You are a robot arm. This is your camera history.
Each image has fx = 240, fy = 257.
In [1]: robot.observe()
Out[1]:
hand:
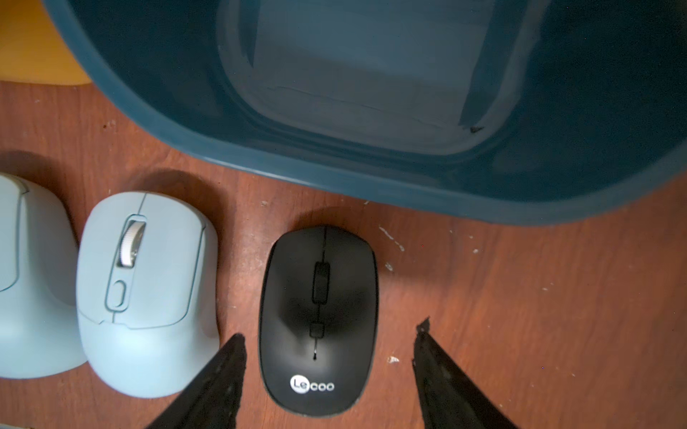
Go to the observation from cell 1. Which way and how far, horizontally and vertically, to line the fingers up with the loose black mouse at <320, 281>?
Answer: Left: 0.8 cm, up: 1.2 cm
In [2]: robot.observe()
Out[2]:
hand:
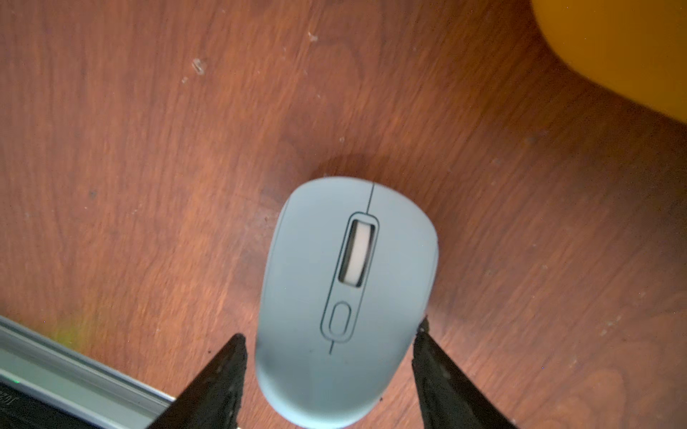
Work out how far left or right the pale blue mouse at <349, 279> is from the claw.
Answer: Right: 0.4 cm
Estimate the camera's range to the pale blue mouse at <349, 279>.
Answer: About 8.0 cm
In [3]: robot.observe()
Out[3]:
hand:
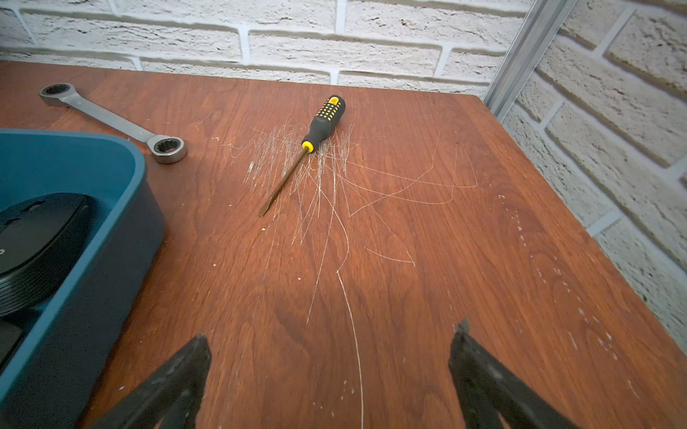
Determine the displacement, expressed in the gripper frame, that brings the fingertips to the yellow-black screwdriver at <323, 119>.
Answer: Left: 1.7 cm, up: 5.4 cm, forward: 23.3 cm
